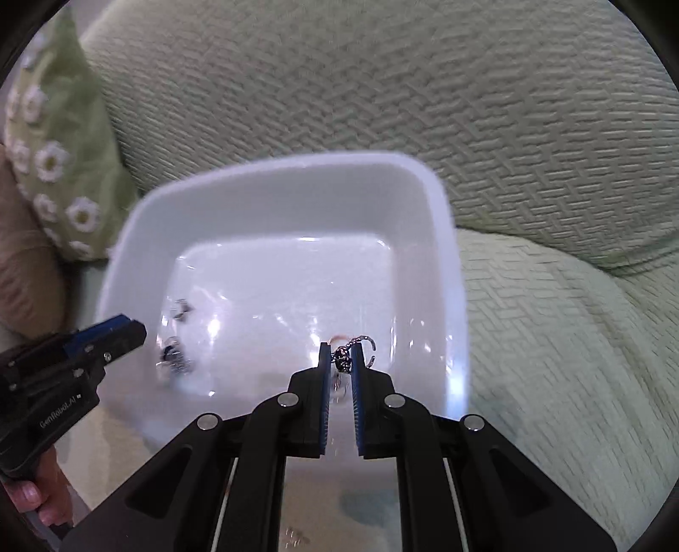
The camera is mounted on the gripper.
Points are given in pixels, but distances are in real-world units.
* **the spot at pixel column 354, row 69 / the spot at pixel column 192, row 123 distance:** 14.8 cm
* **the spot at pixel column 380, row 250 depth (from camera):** 22.3 cm
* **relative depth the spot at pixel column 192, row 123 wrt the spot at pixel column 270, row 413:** 10.4 cm
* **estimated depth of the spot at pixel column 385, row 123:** 15.8 cm
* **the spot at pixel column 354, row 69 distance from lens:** 12.9 cm
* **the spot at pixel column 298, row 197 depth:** 19.8 cm
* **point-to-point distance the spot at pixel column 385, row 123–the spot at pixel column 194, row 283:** 22.9 cm
